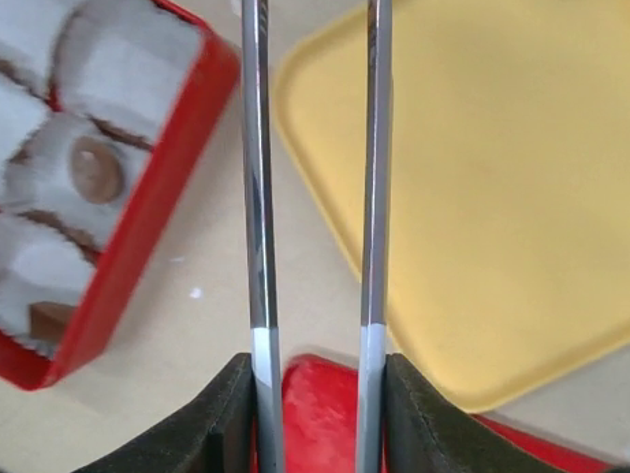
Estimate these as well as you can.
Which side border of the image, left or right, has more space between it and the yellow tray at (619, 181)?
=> left
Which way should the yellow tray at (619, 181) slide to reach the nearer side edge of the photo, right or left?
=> right
